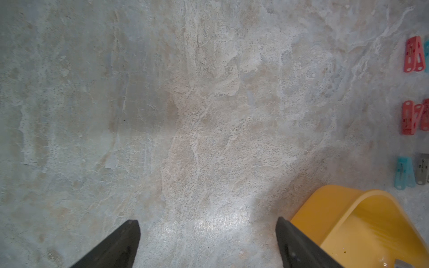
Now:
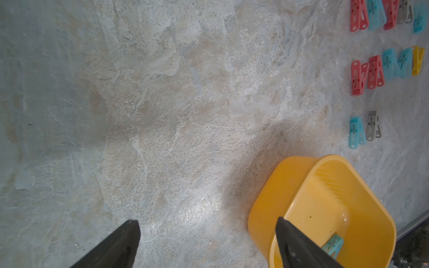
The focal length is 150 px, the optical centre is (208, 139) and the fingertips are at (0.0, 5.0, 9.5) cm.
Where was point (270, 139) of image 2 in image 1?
[311, 164]
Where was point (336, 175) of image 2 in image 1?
[380, 213]
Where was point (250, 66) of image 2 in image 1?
[300, 94]
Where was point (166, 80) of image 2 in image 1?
[226, 99]
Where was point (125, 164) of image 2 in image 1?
[183, 163]
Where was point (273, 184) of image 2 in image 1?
[311, 208]
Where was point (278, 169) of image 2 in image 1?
[316, 195]
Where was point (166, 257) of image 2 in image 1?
[201, 255]
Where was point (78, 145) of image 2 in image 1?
[152, 141]
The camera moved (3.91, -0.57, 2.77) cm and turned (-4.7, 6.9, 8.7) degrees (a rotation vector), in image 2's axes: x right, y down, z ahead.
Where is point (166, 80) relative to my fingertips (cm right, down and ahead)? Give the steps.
Match in image 1: (226, 99)
Lens distortion: small
Without the rotation = (226, 99) rotated by (4.7, -6.9, -8.7) degrees = (201, 85)
Parallax in x = 201 - 166 = 35 px
Pixels from centre = 201 - 208 = -7 px
Depth = (focal length · move right - pixels from centre · move ahead) / parallax = (150 · 3.91 - (-7) · 2.77) / 35 = (586.5 - (-19.39)) / 35 = 605.89 / 35 = 17.3 cm
Right of the camera ≈ -4.9 cm
Down from the camera ≈ -6.4 cm
Offset = (right, down, depth) - fingertips = (-4.9, -6.4, 17.3) - (0.0, 5.0, 9.5) = (-4.9, -11.4, 7.8) cm
Would closing now pinch that exact spot? no
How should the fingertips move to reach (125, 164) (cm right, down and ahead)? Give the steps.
Match in image 1: (183, 163)
Lens distortion: small
Without the rotation = (183, 163) rotated by (4.7, -6.9, -8.7) degrees = (167, 156)
Parallax in x = 167 - 125 = 42 px
Pixels from centre = 167 - 208 = -41 px
Depth = (focal length · move right - pixels from centre · move ahead) / parallax = (150 · 3.91 - (-41) · 2.77) / 42 = (586.5 - (-113.57)) / 42 = 700.07 / 42 = 16.7 cm
Right of the camera ≈ -9.2 cm
Down from the camera ≈ 2.5 cm
Offset = (right, down, depth) - fingertips = (-9.2, 2.5, 16.7) - (0.0, 5.0, 9.5) = (-9.2, -2.5, 7.2) cm
Would closing now pinch that exact spot? no
